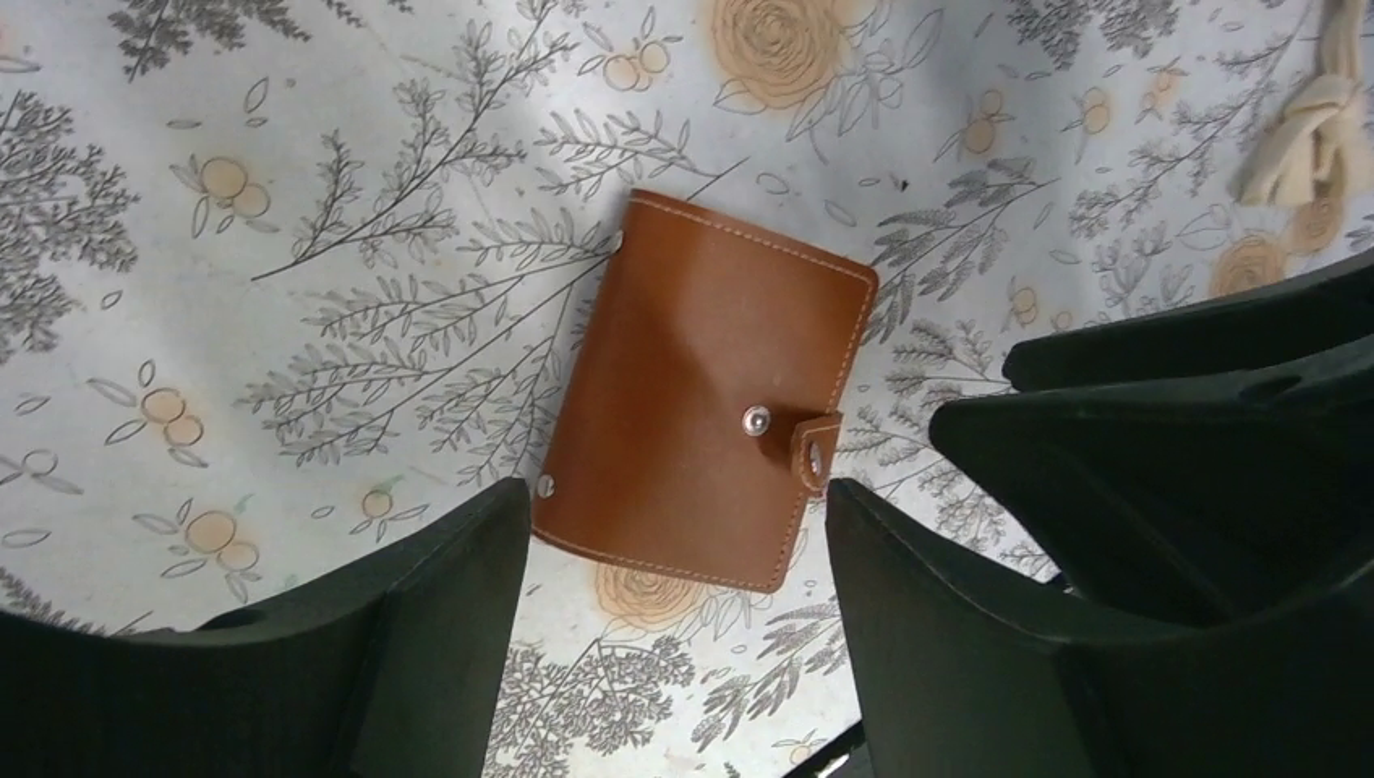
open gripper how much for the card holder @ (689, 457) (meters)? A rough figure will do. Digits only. 0.08
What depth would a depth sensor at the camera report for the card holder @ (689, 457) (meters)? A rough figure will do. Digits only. 0.20
